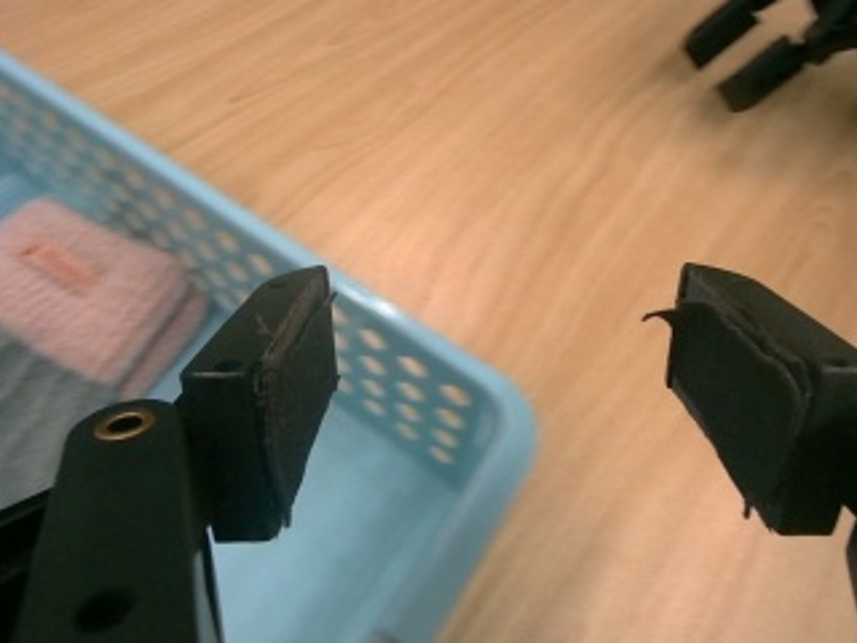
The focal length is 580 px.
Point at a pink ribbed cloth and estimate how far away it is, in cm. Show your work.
Position in the image: (89, 293)
Endpoints: (43, 353), (106, 228)
Apparent span = sqrt((106 - 43)**2 + (353 - 228)**2) = 140 px
Actual span ~ 5.0 cm
Distance = focal length * actual span / apparent span = 580 * 5.0 / 140 = 20.7 cm
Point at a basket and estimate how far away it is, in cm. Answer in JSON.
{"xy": [429, 435], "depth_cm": 19.5}
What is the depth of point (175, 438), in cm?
6.8
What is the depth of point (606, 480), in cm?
22.6
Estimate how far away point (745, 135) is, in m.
0.352
